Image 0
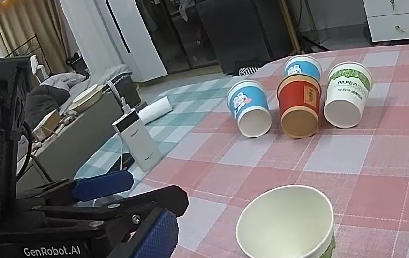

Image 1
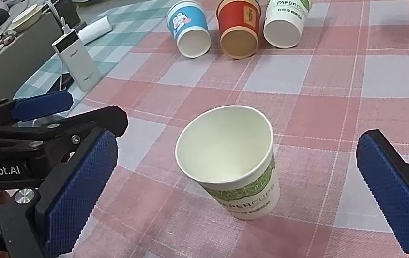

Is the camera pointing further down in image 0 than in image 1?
no

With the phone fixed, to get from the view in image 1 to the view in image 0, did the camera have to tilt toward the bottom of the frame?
no

